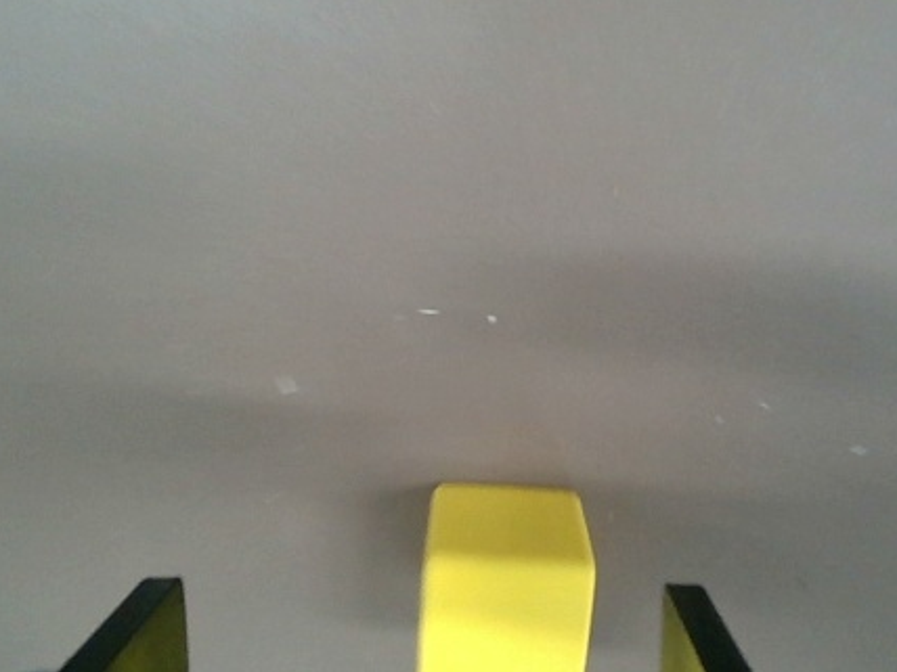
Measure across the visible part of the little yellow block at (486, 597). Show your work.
Actual span ≈ 4.9 cm
Edges: (421, 594), (591, 604)
Span in the image = √((591 - 421)² + (604 - 594)²) = 170 px
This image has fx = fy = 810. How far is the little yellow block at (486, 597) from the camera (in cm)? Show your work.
Distance = focal length × actual span / span in the image = 810 × 4.9 / 170 = 23.3 cm
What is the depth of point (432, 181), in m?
0.250
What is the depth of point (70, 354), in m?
0.266
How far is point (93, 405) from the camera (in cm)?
27.0
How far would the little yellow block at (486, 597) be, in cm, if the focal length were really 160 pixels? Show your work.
Distance = focal length × actual span / span in the image = 160 × 4.9 / 170 = 4.6 cm
